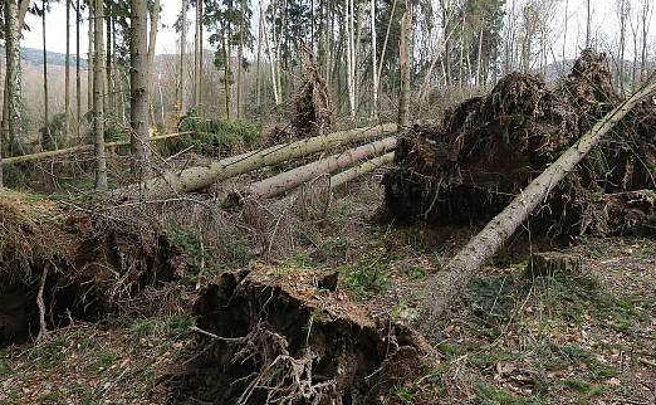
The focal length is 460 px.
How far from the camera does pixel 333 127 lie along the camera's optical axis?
9.55m

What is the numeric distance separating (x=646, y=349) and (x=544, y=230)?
2475 mm

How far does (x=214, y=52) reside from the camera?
28.8 meters

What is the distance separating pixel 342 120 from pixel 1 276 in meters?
7.95

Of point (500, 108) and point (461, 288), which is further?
point (500, 108)

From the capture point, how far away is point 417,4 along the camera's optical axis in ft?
85.3

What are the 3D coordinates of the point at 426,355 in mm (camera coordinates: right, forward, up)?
(624, 2855, -947)

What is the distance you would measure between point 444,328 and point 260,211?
9.56 feet

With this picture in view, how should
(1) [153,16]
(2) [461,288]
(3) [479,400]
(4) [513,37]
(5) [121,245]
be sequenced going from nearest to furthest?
(3) [479,400], (2) [461,288], (5) [121,245], (1) [153,16], (4) [513,37]

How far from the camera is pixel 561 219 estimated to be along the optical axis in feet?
18.1

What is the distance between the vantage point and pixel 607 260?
4.91 m

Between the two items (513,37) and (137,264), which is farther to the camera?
(513,37)

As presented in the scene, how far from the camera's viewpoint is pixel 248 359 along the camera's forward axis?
2995 mm

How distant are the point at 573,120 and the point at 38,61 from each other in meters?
26.8

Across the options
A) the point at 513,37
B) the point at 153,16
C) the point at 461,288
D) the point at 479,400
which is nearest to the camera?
the point at 479,400

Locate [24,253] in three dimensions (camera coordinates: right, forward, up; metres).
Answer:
(-2.81, 4.49, -0.46)

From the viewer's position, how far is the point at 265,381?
264 centimetres

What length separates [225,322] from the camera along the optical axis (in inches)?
133

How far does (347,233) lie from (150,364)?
137 inches

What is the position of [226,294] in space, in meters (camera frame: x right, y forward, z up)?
(-0.70, 3.32, -0.65)

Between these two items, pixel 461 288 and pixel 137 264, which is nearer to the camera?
pixel 461 288

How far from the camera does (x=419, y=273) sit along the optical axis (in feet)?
17.3

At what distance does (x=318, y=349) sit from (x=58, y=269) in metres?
3.28
